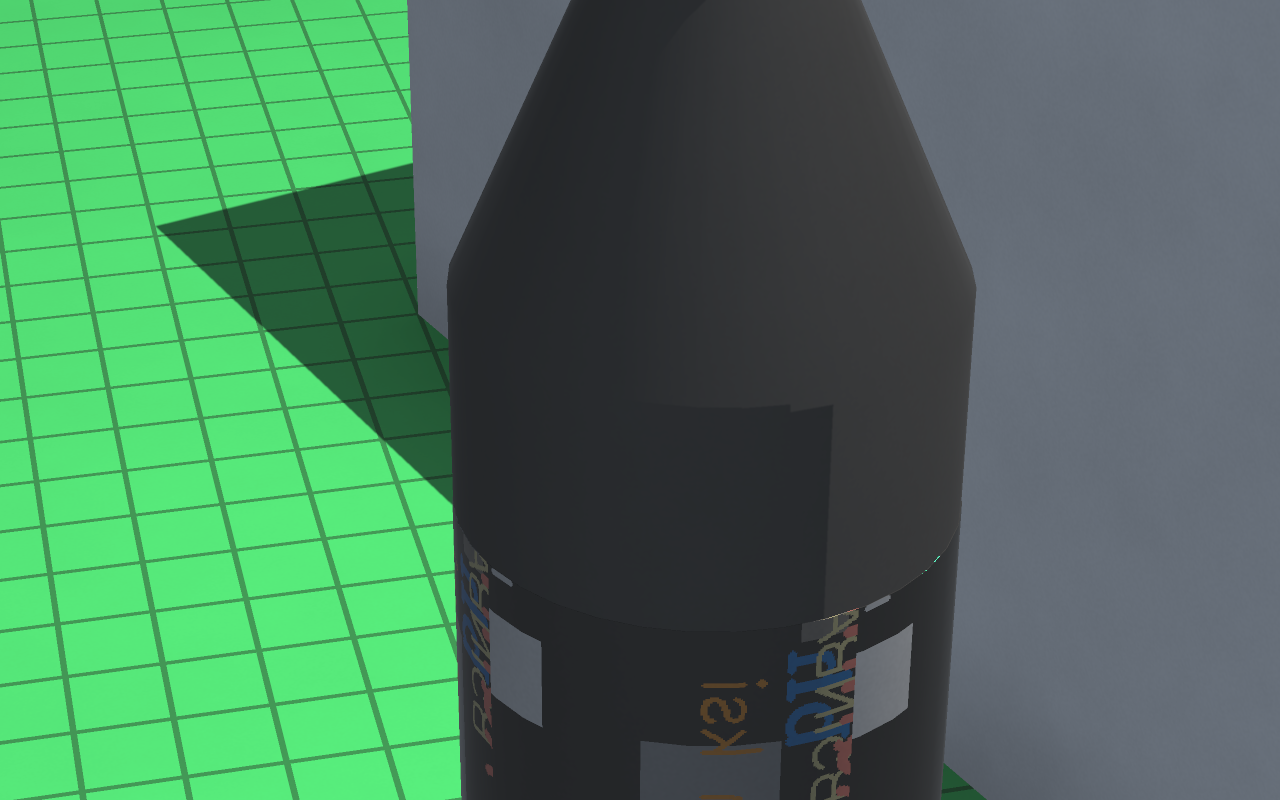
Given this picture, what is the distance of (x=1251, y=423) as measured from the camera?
513 millimetres

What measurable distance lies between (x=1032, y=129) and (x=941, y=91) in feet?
0.092

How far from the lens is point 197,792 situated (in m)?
0.620

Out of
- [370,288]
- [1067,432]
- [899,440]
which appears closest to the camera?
[899,440]

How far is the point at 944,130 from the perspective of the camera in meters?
0.570

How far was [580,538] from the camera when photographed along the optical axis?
405 millimetres

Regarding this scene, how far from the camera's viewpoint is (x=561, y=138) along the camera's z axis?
1.297 feet

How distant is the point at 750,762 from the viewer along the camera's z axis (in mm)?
419

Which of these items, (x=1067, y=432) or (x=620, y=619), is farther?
(x=1067, y=432)

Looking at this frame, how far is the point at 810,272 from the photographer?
1.279 ft

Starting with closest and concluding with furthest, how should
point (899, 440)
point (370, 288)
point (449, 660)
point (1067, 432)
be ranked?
point (899, 440), point (1067, 432), point (449, 660), point (370, 288)

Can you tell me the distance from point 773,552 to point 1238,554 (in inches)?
6.01

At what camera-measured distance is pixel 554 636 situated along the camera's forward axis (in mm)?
416

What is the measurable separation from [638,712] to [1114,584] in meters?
0.171

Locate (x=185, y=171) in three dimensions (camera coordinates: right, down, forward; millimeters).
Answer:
(-137, -69, 887)

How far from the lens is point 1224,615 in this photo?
0.534 m

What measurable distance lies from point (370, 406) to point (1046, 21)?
0.280 meters

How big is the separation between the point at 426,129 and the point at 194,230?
11.0cm

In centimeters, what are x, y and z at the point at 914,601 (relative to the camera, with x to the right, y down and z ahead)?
(3.9, 2.9, 42.1)

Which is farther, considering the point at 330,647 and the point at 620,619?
the point at 330,647

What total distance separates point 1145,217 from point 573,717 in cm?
16.3

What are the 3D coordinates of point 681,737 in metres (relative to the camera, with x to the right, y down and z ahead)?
(0.006, 0.048, 0.416)
